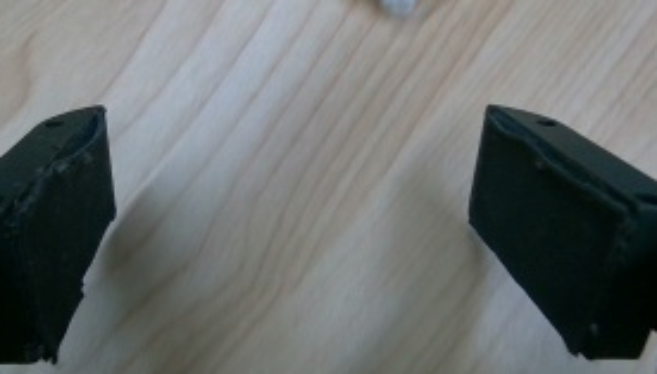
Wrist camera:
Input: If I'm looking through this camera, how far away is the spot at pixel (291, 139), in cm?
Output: The spot at pixel (291, 139) lies at roughly 11.4 cm from the camera.
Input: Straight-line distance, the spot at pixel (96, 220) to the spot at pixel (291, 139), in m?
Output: Measured in 3D, the distance from the spot at pixel (96, 220) to the spot at pixel (291, 139) is 0.046 m.
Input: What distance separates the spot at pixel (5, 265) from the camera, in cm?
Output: The spot at pixel (5, 265) appears at a camera distance of 6.1 cm.
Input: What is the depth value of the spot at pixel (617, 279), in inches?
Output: The distance from the camera to the spot at pixel (617, 279) is 2.8 in.
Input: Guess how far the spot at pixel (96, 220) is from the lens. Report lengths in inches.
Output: The spot at pixel (96, 220) appears at a camera distance of 3.4 in.
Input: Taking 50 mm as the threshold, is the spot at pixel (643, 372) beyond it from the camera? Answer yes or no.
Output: Yes.
